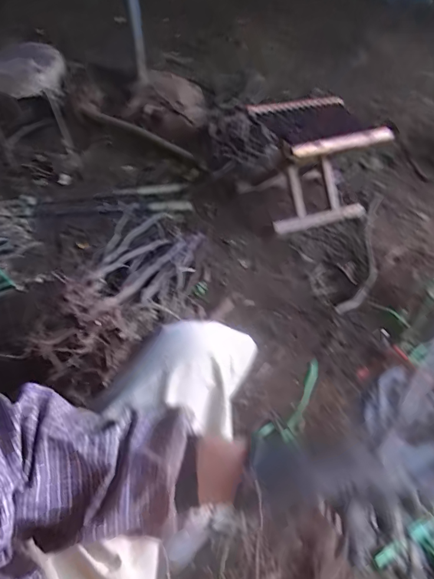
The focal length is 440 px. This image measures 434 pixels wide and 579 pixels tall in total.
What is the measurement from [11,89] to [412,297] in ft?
4.749

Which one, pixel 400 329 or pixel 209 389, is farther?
pixel 400 329

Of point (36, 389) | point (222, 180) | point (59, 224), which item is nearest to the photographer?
point (36, 389)

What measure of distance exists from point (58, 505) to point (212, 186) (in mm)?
1291

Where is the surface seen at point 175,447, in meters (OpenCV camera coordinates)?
(-0.034, 0.128, 0.356)

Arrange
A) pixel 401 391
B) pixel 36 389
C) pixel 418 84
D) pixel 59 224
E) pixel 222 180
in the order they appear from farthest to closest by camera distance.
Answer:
pixel 418 84
pixel 222 180
pixel 59 224
pixel 401 391
pixel 36 389

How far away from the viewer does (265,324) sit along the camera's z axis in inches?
46.79

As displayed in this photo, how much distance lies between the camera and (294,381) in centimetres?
104.0

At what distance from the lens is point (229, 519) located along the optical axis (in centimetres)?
77.7

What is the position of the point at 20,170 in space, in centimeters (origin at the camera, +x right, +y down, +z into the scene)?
(-71.4, -43.1, 160.1)

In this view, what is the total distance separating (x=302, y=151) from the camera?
117.0 cm

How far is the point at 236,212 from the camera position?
1477 mm

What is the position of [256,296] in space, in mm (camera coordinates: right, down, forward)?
(111, 20, 1225)

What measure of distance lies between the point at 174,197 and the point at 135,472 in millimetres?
1266

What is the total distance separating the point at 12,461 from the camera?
0.344 metres

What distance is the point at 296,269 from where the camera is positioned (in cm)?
125.0

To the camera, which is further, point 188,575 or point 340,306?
point 340,306

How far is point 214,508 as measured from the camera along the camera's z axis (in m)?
0.764

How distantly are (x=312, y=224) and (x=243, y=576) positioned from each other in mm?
969

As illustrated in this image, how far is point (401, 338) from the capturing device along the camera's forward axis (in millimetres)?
1078

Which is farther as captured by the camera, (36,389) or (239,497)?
(36,389)

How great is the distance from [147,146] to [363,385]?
112.3 centimetres

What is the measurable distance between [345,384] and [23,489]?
84.8cm
